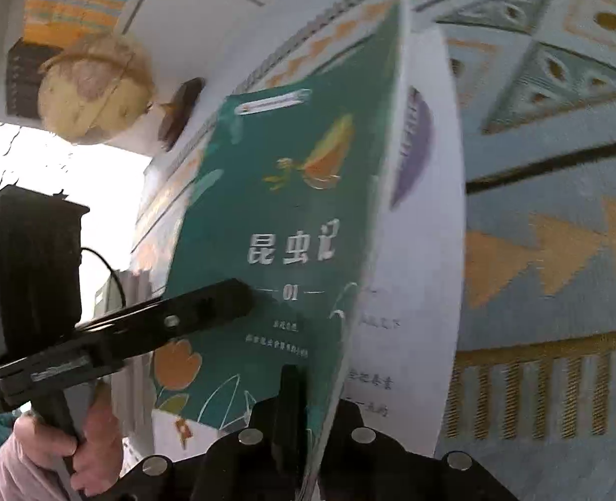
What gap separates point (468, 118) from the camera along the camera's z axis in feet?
0.349

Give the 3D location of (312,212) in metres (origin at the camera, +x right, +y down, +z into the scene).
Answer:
(0.002, -0.018, 0.142)

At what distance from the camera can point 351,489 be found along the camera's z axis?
2.54 inches

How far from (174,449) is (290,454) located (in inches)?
9.98

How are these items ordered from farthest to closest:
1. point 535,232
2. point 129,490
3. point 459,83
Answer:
point 459,83, point 535,232, point 129,490

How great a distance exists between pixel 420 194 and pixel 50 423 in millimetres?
254

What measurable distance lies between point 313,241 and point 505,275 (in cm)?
8.1

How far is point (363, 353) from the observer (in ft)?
0.394

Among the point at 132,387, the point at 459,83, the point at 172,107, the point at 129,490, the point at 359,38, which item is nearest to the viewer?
the point at 129,490

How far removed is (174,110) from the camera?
1.442 ft

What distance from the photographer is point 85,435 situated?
13.5 centimetres

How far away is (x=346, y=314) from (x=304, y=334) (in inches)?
0.92

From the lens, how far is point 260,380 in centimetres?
13.1

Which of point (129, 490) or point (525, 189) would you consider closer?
point (129, 490)

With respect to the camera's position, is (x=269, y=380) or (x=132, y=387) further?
(x=132, y=387)

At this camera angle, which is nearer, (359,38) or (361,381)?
(361,381)

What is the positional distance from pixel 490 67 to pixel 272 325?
156 mm

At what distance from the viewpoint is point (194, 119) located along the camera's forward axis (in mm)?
384

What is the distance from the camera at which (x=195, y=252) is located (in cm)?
17.0

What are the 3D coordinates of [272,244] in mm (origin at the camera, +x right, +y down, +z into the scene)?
(-17, -3, 153)

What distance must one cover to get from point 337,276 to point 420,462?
75mm

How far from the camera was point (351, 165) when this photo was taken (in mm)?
131

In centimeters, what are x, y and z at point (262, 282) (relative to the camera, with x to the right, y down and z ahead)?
(-2.2, 1.5, 14.9)
